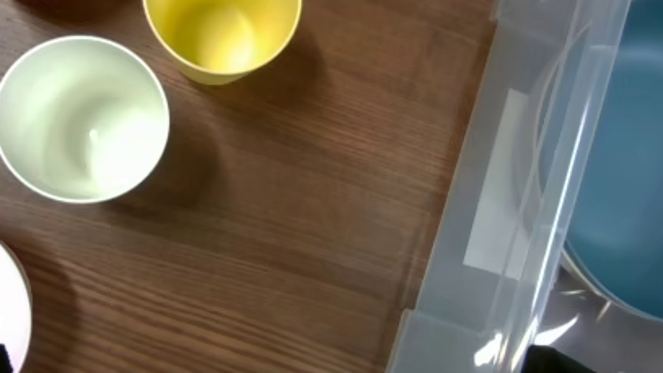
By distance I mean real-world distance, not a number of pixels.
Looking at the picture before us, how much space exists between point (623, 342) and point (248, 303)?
0.271m

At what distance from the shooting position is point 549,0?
0.316 m

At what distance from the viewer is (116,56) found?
0.241 m

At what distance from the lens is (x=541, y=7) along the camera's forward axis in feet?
1.081

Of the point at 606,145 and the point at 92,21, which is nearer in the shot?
the point at 92,21

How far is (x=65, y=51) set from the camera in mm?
233

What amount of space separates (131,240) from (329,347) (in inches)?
5.66

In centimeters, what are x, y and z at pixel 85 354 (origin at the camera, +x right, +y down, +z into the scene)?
(-14.8, 10.1, 30.3)

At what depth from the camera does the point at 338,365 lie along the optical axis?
34.6cm

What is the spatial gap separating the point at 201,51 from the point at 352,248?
15.9cm

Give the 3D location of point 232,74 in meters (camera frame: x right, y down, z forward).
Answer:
(-0.049, -0.055, 0.257)

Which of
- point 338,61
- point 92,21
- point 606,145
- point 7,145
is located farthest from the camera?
point 606,145

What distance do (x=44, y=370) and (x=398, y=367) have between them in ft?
0.720

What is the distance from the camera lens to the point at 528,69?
13.25 inches

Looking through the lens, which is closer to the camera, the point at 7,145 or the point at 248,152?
the point at 7,145

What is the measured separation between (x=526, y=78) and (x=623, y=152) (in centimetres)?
10.4

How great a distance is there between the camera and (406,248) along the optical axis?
0.359 m

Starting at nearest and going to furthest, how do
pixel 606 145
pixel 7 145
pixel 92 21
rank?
pixel 7 145 < pixel 92 21 < pixel 606 145

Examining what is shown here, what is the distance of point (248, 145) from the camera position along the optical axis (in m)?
0.331

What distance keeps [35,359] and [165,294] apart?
3.35 inches

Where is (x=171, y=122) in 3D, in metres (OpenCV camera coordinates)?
(-0.099, -0.039, 0.318)

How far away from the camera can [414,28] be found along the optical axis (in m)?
0.362

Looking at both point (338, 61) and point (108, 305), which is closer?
point (108, 305)
